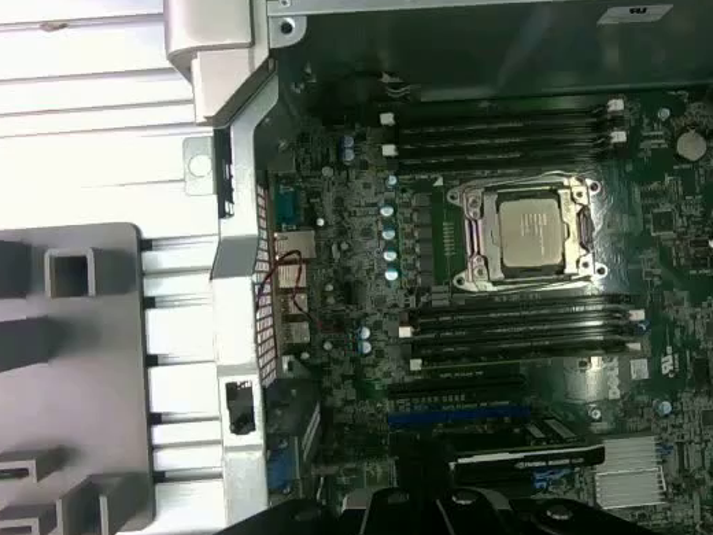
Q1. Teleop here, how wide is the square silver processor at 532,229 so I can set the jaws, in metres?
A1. ~0.041 metres

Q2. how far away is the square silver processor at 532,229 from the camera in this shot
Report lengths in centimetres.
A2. ~35.3 centimetres

